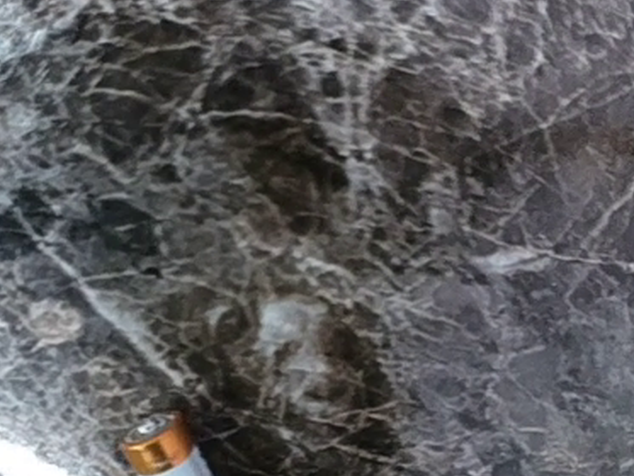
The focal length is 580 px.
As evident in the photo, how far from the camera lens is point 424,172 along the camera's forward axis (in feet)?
0.281

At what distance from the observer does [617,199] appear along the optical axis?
0.296 ft

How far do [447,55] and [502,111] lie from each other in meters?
0.012

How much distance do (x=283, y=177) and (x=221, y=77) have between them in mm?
17

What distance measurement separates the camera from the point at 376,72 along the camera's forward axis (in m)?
0.083

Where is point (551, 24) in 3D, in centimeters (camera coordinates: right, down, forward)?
(3.8, -3.4, 8.5)

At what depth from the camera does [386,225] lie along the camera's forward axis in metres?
0.086

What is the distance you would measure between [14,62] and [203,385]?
0.189 ft

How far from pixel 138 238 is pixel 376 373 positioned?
4.2cm

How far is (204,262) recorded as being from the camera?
3.30 inches

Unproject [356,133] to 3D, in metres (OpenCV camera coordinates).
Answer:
(0.006, -0.015, 0.084)

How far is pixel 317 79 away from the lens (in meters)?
0.082

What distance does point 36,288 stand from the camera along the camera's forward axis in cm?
8.1

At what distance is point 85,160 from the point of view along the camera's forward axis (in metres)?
0.080

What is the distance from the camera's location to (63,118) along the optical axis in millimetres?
78

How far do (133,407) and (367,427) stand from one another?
3.8 centimetres

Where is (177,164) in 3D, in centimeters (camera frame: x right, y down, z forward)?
(-2.0, -1.1, 8.1)

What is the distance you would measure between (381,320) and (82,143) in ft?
0.170
